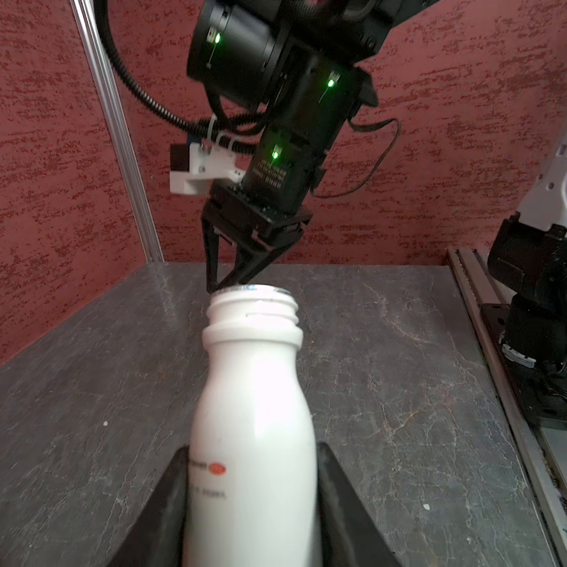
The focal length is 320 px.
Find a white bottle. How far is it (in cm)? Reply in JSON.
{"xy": [253, 463], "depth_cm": 7.2}
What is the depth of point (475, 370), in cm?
37.5
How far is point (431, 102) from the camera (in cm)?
56.0
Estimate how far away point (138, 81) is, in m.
0.725
